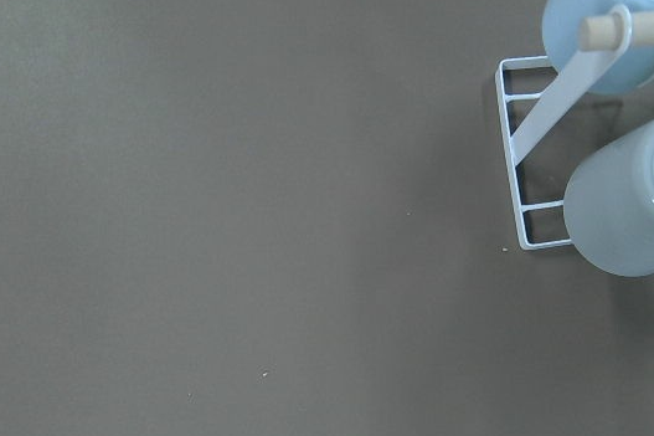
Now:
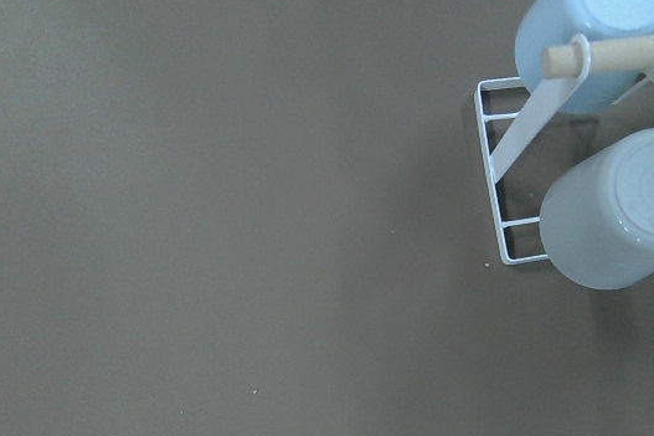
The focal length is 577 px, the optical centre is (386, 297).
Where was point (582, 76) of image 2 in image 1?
[621, 49]
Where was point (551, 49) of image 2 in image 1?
[590, 19]
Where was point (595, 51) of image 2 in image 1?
[635, 22]
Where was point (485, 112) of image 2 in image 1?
[507, 92]
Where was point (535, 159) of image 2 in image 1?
[556, 142]
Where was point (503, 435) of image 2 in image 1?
[517, 424]
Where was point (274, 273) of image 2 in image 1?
[286, 254]
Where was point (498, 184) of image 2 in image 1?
[518, 166]
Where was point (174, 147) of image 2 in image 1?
[185, 121]
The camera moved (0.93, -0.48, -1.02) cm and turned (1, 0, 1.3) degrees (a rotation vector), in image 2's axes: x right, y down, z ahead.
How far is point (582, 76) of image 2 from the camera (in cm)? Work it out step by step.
In image 1: (621, 49)
Lens distortion: small
Without the rotation = (621, 49) rotated by (-1, 0, -1.3) degrees = (614, 56)
Parallax in x = 614 - 582 = 32 px
Pixels from centre = 614 - 386 = 228 px
Depth = (focal length * move right - pixels from centre * move ahead) / parallax = (577 * 0.93 - 228 * (-1.02)) / 32 = (536.61 - (-232.56)) / 32 = 769.17 / 32 = 24.0 cm
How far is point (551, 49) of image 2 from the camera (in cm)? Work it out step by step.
In image 1: (590, 19)
Lens distortion: small
Without the rotation = (590, 19) rotated by (-1, 0, -1.3) degrees = (582, 27)
Parallax in x = 582 - 551 = 31 px
Pixels from centre = 582 - 386 = 196 px
Depth = (focal length * move right - pixels from centre * move ahead) / parallax = (577 * 0.93 - 196 * (-1.02)) / 31 = (536.61 - (-199.92)) / 31 = 736.53 / 31 = 23.8 cm
